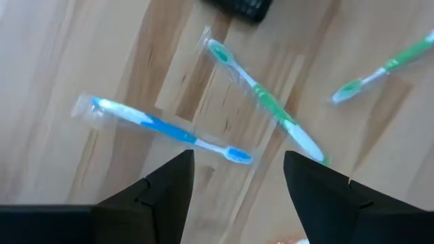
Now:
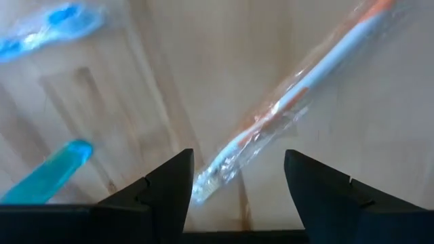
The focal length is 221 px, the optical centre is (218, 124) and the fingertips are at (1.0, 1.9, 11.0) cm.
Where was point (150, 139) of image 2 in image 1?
[213, 223]
